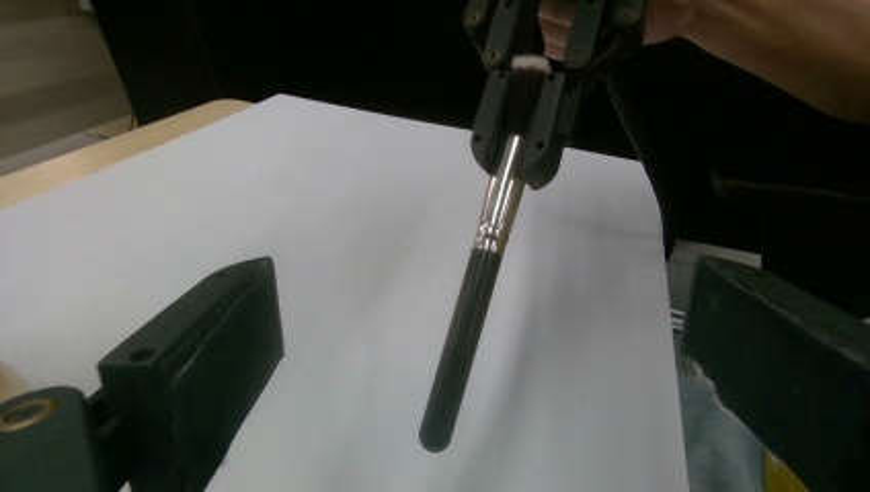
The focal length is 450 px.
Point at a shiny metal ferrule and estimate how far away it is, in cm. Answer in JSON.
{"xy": [505, 187], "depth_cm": 16.5}
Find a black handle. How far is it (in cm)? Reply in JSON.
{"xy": [481, 271], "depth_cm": 16.1}
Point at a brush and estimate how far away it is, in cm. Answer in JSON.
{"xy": [530, 66], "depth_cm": 16.5}
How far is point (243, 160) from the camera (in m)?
0.441
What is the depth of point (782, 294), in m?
0.073
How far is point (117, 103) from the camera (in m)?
1.551
